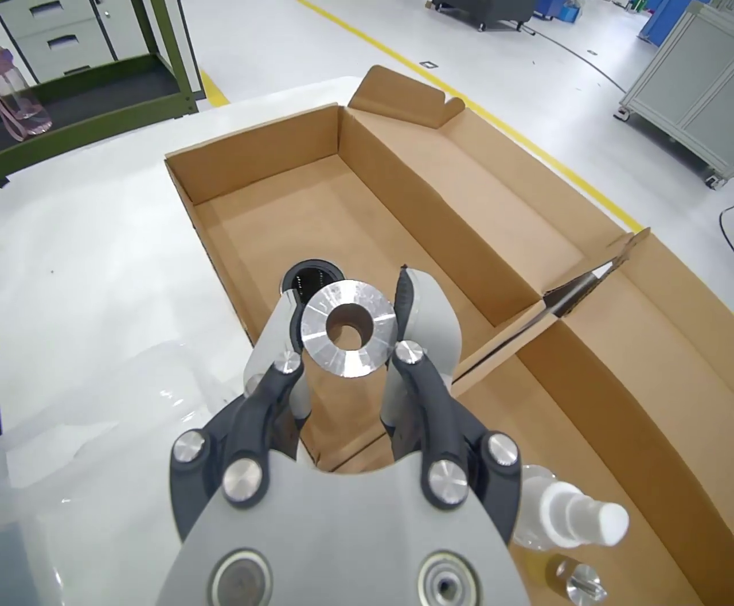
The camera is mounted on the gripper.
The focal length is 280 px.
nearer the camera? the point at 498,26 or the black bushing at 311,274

Looks like the black bushing at 311,274.

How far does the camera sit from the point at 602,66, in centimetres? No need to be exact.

Roughly 238 cm.

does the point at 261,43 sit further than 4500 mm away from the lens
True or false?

False

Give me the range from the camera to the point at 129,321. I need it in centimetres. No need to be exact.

The camera is 26 cm from the point at 129,321.

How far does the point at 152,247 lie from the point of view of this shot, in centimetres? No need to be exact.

Roughly 30 cm.

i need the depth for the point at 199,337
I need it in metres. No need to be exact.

About 0.26 m from the camera.

